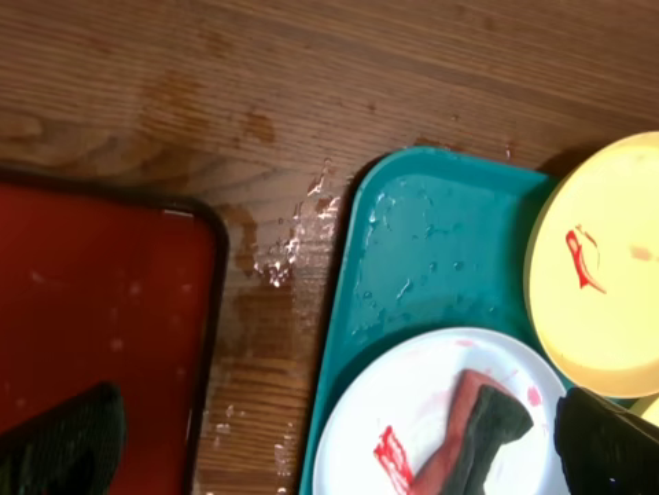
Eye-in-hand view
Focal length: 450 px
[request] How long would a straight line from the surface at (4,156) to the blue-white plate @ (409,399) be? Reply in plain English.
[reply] Around 28.4cm, point to point.
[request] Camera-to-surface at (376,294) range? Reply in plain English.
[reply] I'd estimate 29.2cm.
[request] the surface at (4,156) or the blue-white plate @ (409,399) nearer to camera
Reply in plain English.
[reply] The surface at (4,156) is in front.
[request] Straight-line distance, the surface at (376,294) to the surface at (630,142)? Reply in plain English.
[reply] Approximately 19.4cm.
